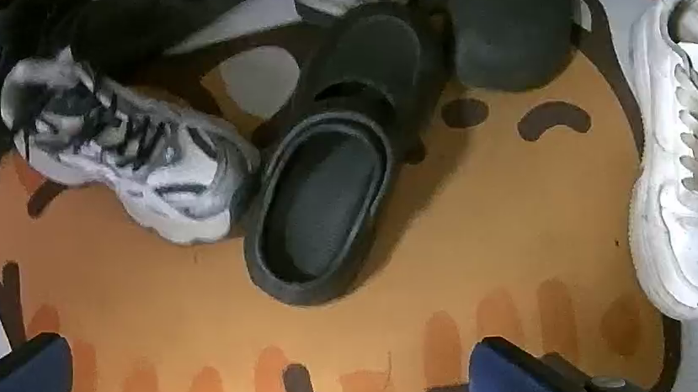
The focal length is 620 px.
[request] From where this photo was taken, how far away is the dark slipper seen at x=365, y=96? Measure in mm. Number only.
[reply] 464
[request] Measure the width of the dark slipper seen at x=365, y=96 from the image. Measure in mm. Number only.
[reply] 84
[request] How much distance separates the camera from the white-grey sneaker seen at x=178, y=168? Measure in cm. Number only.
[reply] 48.6
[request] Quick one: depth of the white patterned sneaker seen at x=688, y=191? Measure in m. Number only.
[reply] 0.401
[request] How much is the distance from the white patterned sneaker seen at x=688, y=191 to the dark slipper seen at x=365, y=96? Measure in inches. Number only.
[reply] 10.5
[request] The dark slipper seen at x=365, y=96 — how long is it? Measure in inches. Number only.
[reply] 9.8
